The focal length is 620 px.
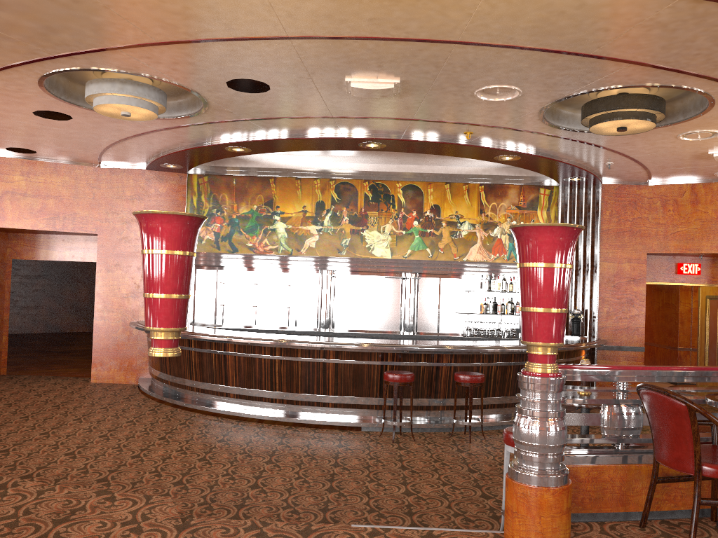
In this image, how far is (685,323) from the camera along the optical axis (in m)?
12.5

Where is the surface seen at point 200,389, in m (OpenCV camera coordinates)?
(-2.11, 1.50, 8.28)

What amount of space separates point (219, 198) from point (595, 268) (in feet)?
20.8

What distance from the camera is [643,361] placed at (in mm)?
10049

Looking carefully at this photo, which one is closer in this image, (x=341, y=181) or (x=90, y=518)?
(x=90, y=518)

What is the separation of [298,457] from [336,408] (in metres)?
1.52

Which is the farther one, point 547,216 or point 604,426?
point 547,216

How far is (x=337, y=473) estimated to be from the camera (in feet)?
18.4

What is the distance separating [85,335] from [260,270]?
11.5 m

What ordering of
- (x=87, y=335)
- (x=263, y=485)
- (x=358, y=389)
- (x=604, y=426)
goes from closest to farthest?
1. (x=604, y=426)
2. (x=263, y=485)
3. (x=358, y=389)
4. (x=87, y=335)

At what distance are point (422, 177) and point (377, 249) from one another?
4.63 ft

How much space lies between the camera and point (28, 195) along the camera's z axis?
984cm

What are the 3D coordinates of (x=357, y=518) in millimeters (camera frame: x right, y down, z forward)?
(-8, 1753, 4516)

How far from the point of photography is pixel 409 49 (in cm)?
498

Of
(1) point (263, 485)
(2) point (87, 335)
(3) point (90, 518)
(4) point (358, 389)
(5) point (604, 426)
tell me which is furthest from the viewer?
(2) point (87, 335)

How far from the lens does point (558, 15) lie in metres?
4.29

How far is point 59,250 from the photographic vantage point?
423 inches

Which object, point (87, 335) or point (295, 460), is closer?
point (295, 460)

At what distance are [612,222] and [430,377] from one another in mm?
4641

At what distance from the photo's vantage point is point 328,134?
25.3ft

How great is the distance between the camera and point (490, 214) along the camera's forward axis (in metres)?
10.4

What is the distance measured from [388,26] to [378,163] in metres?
5.83

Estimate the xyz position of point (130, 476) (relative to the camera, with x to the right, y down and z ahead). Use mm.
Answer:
(-1949, 1702, 5309)
